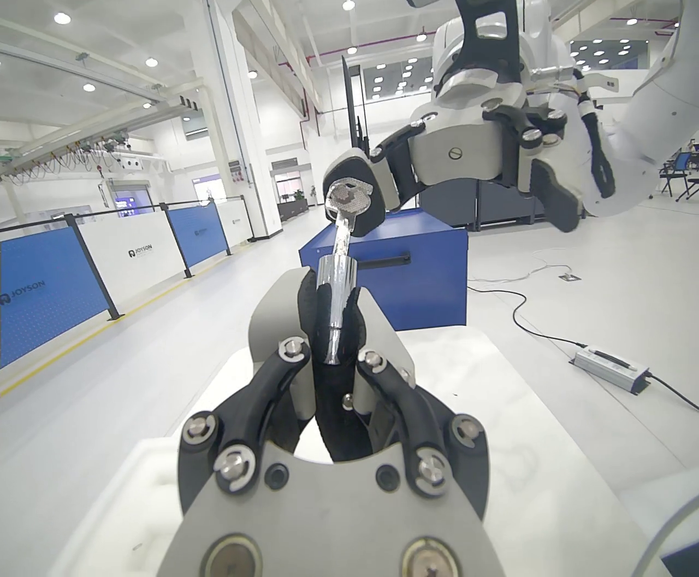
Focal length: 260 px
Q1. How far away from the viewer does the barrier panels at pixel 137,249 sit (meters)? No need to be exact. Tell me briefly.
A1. Around 3.3 m.

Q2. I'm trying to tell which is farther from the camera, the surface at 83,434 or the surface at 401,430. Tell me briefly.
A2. The surface at 83,434, it's more distant.

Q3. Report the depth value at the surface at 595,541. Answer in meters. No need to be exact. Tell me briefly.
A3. Roughly 0.2 m from the viewpoint.

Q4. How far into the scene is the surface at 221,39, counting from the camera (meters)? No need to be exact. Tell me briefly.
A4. Looks like 4.1 m.

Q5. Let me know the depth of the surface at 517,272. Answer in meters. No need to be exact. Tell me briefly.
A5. The surface at 517,272 sits about 2.3 m away.

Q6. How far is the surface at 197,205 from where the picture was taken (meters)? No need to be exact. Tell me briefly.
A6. That's 4.7 m.

